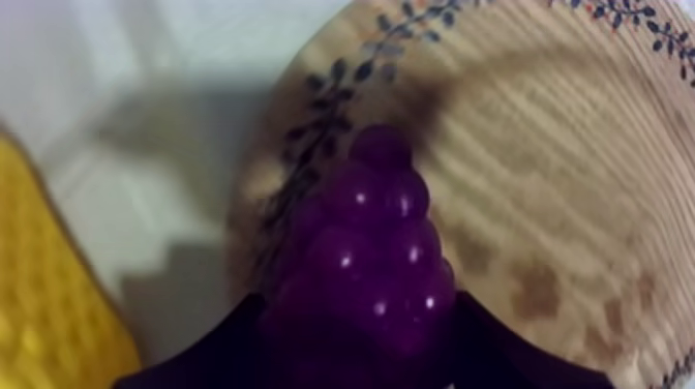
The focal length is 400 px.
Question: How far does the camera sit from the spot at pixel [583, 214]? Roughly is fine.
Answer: 16 centimetres.

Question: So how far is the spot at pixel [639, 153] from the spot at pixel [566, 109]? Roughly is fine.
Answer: 5 centimetres.

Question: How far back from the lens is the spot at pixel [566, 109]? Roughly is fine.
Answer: 15 centimetres.

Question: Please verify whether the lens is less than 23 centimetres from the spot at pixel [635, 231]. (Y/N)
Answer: Y.

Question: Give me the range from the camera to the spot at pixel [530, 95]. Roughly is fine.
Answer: 15 centimetres.

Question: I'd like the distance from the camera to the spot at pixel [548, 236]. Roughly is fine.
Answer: 17 centimetres.

